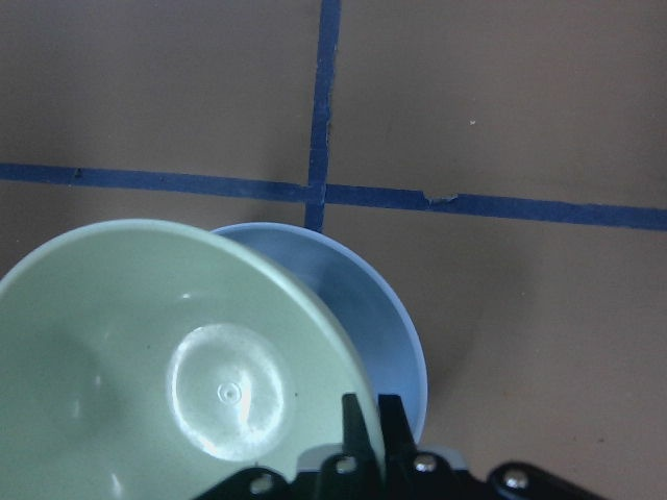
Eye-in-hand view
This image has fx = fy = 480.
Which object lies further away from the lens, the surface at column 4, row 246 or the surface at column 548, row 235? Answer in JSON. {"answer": "surface at column 4, row 246"}
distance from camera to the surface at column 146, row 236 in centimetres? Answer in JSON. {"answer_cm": 16.5}
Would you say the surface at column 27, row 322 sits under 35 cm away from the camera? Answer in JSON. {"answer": true}
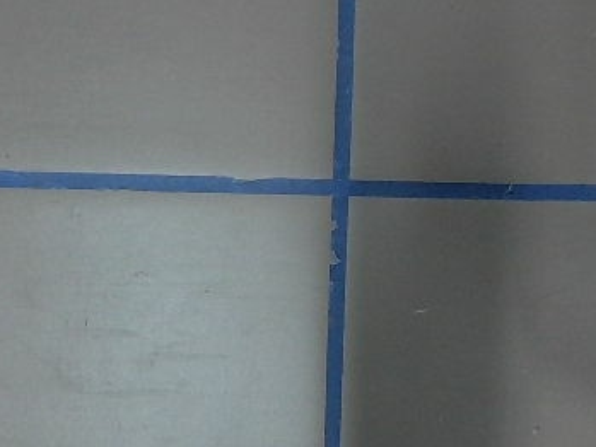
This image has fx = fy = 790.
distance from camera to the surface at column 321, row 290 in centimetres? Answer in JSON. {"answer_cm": 48.2}
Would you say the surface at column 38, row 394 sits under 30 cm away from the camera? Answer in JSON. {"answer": false}
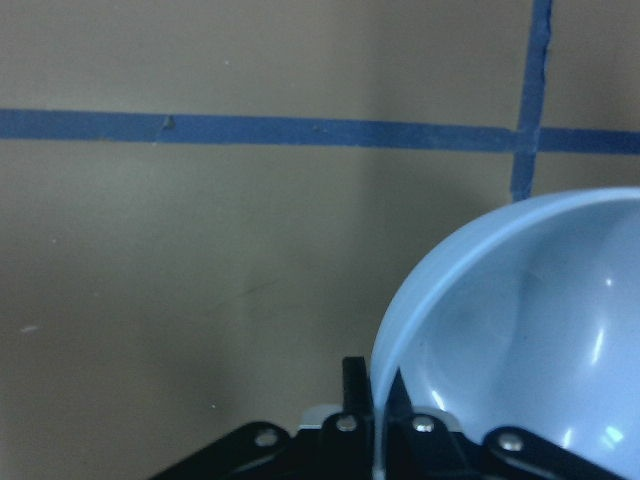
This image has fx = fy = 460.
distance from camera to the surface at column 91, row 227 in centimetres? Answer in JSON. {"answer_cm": 16.7}
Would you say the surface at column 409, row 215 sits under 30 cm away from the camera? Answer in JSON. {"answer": true}
